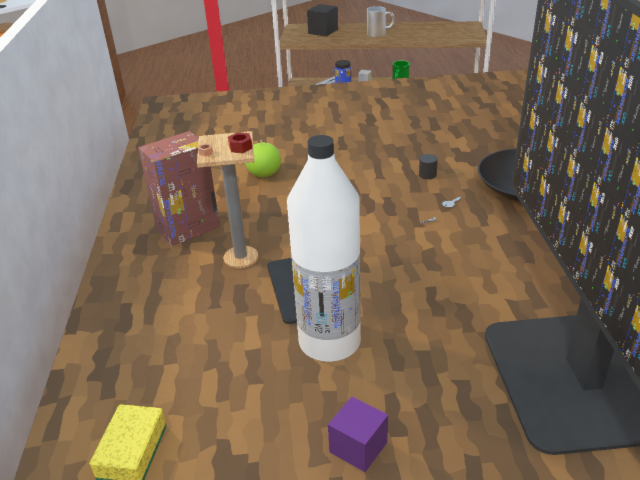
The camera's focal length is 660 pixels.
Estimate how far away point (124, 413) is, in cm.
79.8
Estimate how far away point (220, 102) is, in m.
1.631
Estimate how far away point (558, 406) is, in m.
0.809
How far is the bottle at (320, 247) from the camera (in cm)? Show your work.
Physical size ≈ 8.4 cm
Opposite edges: (291, 248), (359, 247)
Size in pixels = √((359 − 291)² + (248 − 247)²) = 68 px
Depth = focal length × physical size ÷ size in pixels = 660 × 8.4 ÷ 68 = 81.5 cm
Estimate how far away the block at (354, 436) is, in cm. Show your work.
Physical size ≈ 7.0 cm
Opposite edges: (342, 459), (372, 407)
Size in pixels = √((372 − 342)² + (459 − 407)²) = 60 px
Depth = focal length × physical size ÷ size in pixels = 660 × 7.0 ÷ 60 = 77.0 cm
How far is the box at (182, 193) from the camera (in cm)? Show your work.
Physical size ≈ 17.5 cm
Opposite edges: (169, 137), (192, 237)
Size in pixels = √((192 − 169)² + (237 − 137)²) = 103 px
Depth = focal length × physical size ÷ size in pixels = 660 × 17.5 ÷ 103 = 112.1 cm
